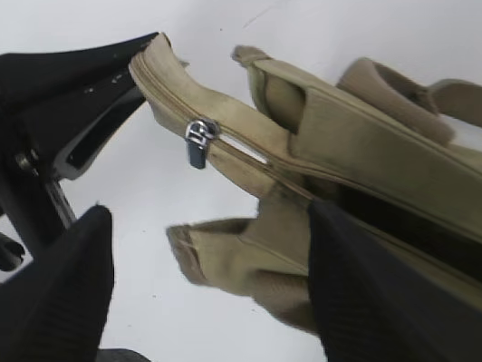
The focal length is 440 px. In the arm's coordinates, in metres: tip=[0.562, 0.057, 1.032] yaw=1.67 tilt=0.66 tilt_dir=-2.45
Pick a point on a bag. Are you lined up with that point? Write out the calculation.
Bag: pixel (364, 144)
Where the gripper would land if lowered vertically: (328, 208)
Gap right in the image ≈ 0.039 m
Gap up in the image ≈ 0.028 m
Image right, in the arm's axes = (cos(yaw), sin(yaw)) = (cos(1.67), sin(1.67)) = (-0.099, 0.995)
Image up, in the arm's axes = (-sin(yaw), cos(yaw)) = (-0.995, -0.099)
Move = gap right · image right + gap up · image up = 0.039 · (-0.099, 0.995) + 0.028 · (-0.995, -0.099) = (-0.032, 0.036) m
New position = tip + move = (0.562, 0.057) + (-0.032, 0.036) = (0.530, 0.093) m
Distance to move = √((-0.032)² + 0.036²) = 0.048 m
Lined up (within 0.02 m)? 0.048 ≥ 0.02, so no
